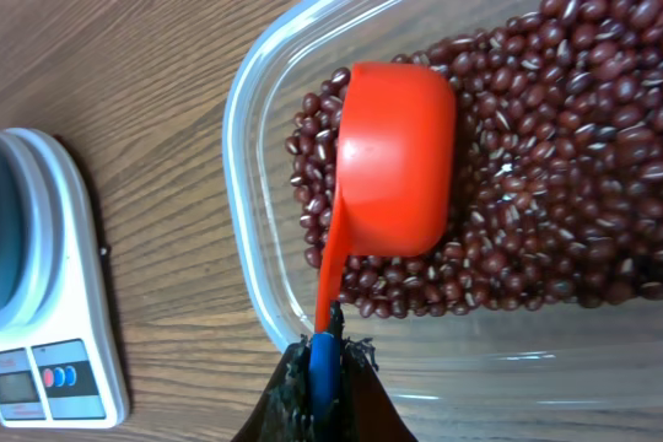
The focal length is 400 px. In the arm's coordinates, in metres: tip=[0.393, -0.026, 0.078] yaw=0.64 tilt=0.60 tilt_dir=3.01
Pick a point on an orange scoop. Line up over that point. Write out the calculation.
Orange scoop: pixel (391, 208)
Spot straight below the gripper: (400, 315)
Gap right in the picture ≈ 0.005 m (as if seen from straight overhead; perspective puts the point's pixel left of the landing spot)
Gap up in the picture ≈ 0.037 m
Picture right, in the arm's axes = (cos(yaw), sin(yaw)) = (cos(0.64), sin(0.64)) = (0.802, 0.597)
Picture up, in the arm's axes = (-sin(yaw), cos(yaw)) = (-0.597, 0.802)
Move = gap right * picture right + gap up * picture up = 0.005 * (0.802, 0.597) + 0.037 * (-0.597, 0.802) = (-0.018, 0.033) m
Target = tip + move = (0.393, -0.026) + (-0.018, 0.033) = (0.375, 0.007) m
Distance to move = sqrt((-0.018)^2 + 0.033^2) = 0.038 m
Lined up to begin with (within 0.02 m)? 0.038 >= 0.02, so no
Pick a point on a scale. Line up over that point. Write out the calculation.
Scale: pixel (47, 349)
Spot straight below the gripper: (400, 315)
Gap right in the picture ≈ -0.261 m
Gap up in the picture ≈ -0.061 m
Picture right, in the arm's axes = (cos(yaw), sin(yaw)) = (cos(0.64), sin(0.64)) = (0.802, 0.597)
Picture up, in the arm's axes = (-sin(yaw), cos(yaw)) = (-0.597, 0.802)
Move = gap right * picture right + gap up * picture up = -0.261 * (0.802, 0.597) + (-0.061) * (-0.597, 0.802) = (-0.173, -0.205) m
Target = tip + move = (0.393, -0.026) + (-0.173, -0.205) = (0.220, -0.231) m
Distance to move = sqrt((-0.173)^2 + (-0.205)^2) = 0.268 m
Lined up to begin with (within 0.02 m)? 0.268 >= 0.02, so no
